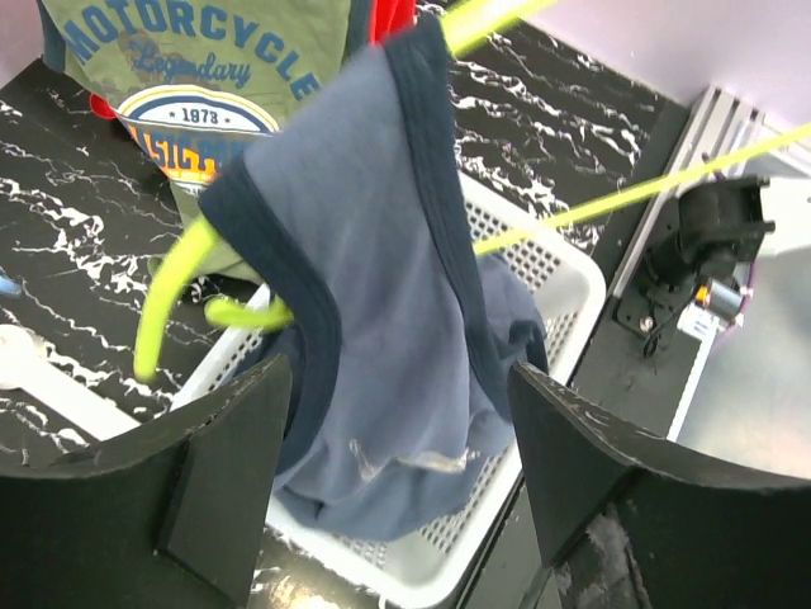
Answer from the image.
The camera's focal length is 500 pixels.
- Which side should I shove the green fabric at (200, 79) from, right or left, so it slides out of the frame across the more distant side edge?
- Left
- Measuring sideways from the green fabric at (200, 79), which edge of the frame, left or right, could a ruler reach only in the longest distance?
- Right
